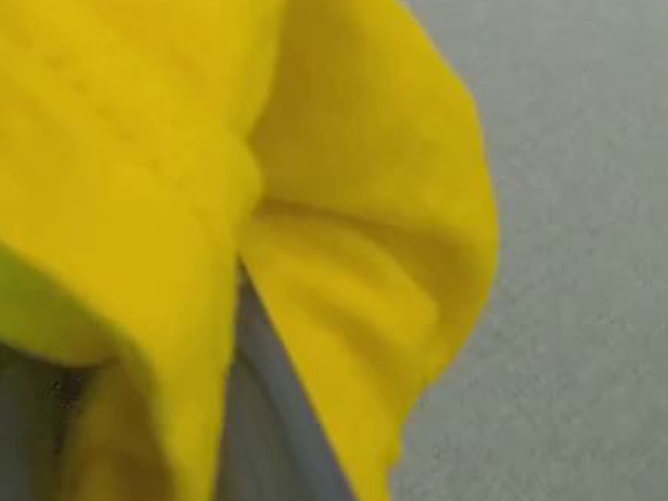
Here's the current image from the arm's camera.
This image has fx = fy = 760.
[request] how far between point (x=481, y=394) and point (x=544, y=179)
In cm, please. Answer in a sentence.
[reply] The vector from point (x=481, y=394) to point (x=544, y=179) has a length of 10.9 cm.
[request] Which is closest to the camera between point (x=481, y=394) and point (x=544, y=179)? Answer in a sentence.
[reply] In the comparison between point (x=481, y=394) and point (x=544, y=179), the closer to the camera is point (x=481, y=394).
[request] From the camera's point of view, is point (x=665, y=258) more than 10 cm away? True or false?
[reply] True
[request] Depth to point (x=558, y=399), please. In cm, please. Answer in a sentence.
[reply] In this image, the depth of point (x=558, y=399) is roughly 28.5 cm.
